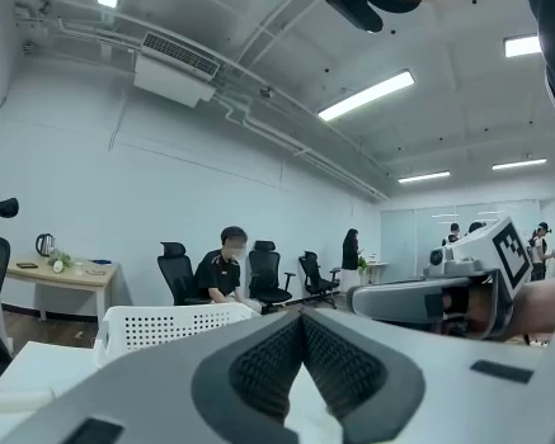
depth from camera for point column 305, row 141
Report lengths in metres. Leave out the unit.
3.49
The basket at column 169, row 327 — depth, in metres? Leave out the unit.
0.45
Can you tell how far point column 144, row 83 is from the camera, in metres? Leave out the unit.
1.80
